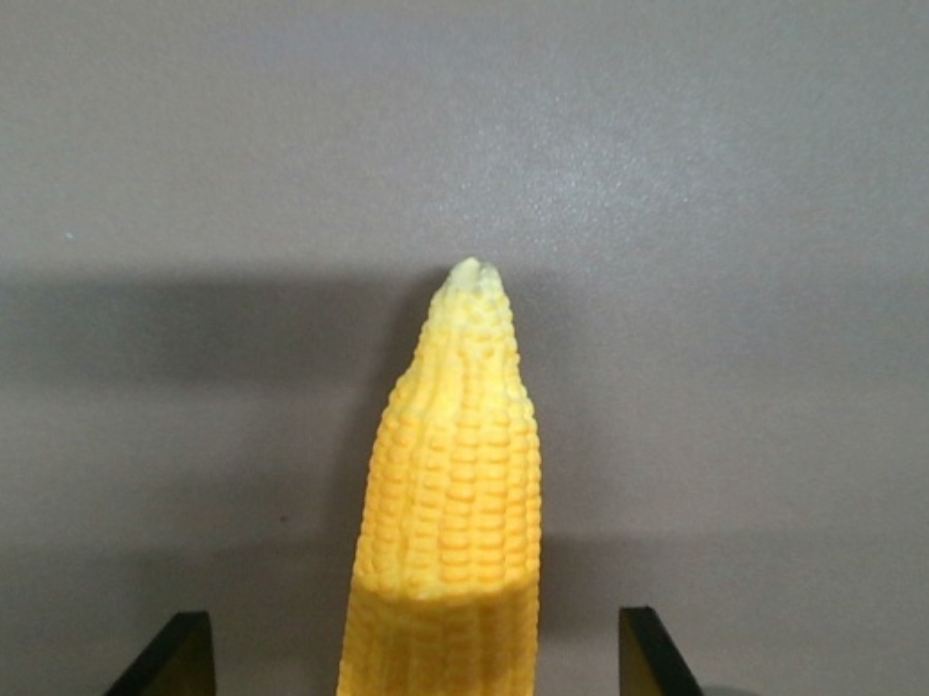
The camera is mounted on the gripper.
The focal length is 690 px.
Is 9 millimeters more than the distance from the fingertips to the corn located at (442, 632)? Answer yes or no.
no

